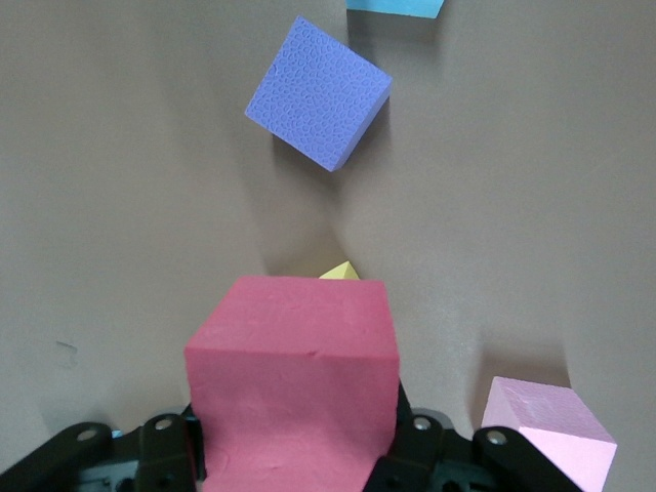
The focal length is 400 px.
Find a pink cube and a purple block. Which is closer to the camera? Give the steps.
Pink cube: pixel (292, 363), depth ≈ 11.0 cm
Purple block: pixel (320, 94), depth ≈ 21.8 cm
Depths: 11.0 < 21.8
Closer to the camera: pink cube
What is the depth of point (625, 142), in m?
0.259
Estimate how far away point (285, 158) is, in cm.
28.8
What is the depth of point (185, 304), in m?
0.325
